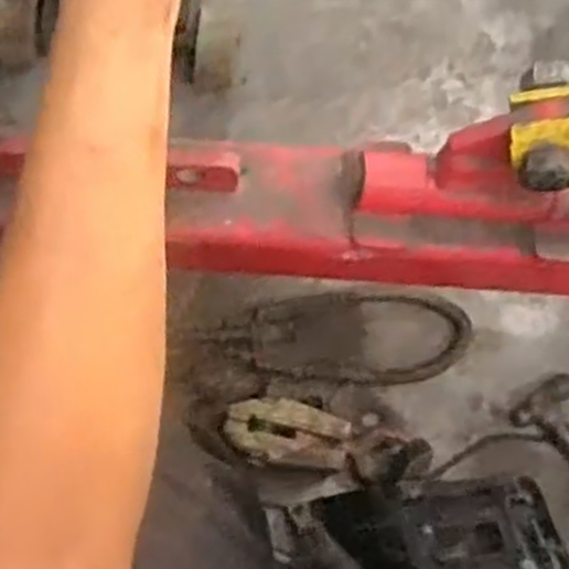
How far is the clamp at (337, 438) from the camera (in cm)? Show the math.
Edge pixels: (220, 424), (430, 456)
Actual span: about 21.2 cm
Span in pixels = sqrt((430 - 220)^2 + (456 - 424)^2) = 212 px
Focal length: about 840 px
Distance from the camera = focal length * actual span / span in pixels = 840 * 21.2 / 212 = 84.0 cm
